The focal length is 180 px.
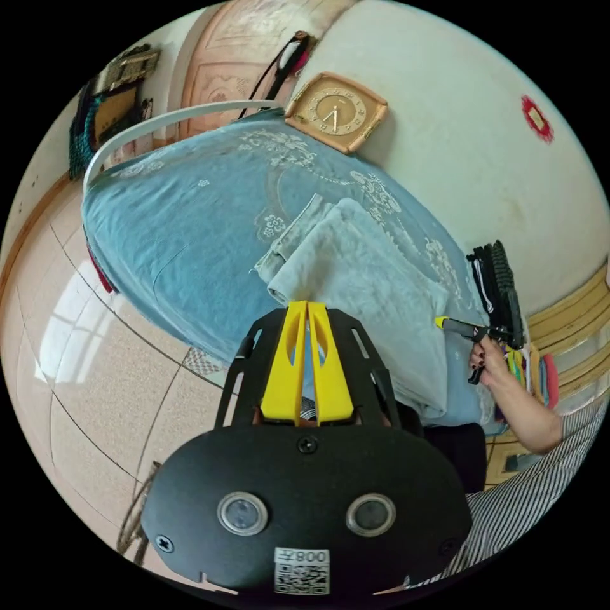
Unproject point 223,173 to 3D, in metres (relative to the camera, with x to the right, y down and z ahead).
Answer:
(-0.182, -0.298, 0.297)

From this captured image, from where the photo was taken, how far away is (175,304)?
8.38 inches

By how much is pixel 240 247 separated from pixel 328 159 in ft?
1.850

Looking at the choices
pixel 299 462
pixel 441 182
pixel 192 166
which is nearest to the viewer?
pixel 299 462

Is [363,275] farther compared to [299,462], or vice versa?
[363,275]

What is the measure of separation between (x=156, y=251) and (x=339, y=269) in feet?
0.920

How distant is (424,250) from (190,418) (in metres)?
1.142

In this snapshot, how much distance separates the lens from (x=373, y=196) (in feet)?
1.748

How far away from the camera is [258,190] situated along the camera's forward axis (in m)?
0.316

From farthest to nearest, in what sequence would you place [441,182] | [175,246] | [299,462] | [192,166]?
[441,182], [192,166], [175,246], [299,462]

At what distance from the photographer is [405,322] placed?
30.4cm

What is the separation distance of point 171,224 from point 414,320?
1.543 feet

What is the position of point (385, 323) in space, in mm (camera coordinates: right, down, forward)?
(130, 21, 278)

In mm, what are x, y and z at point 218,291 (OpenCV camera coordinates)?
(-119, -25, 224)

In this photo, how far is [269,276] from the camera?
22.4 cm

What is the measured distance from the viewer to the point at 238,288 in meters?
0.232

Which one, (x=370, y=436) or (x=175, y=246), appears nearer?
(x=370, y=436)

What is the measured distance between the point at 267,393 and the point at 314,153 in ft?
2.453

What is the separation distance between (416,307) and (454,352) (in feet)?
0.834

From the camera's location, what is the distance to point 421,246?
21.46 inches

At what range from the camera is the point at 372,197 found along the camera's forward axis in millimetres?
523

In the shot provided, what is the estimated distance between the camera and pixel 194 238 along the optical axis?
0.740 feet

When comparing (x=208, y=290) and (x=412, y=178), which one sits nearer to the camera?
(x=208, y=290)
